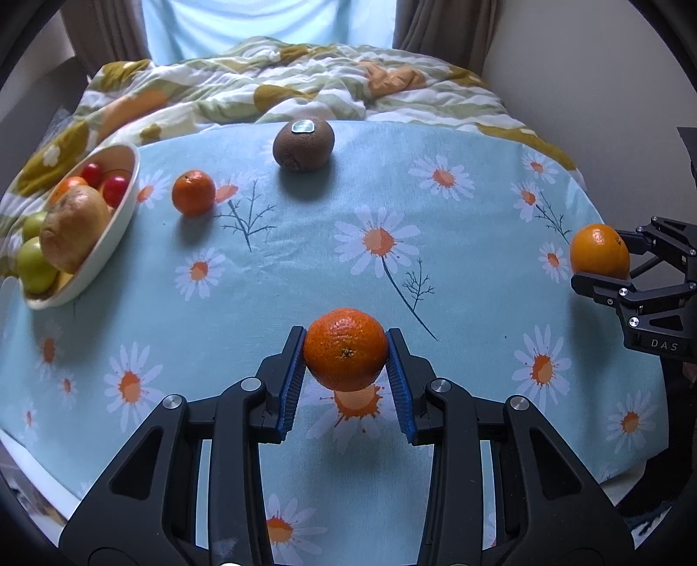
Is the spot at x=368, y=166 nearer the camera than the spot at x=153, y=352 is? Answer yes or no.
No
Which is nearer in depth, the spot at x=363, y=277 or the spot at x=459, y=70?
The spot at x=363, y=277
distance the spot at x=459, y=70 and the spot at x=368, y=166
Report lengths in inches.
38.6 inches
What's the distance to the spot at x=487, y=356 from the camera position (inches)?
5.9 inches
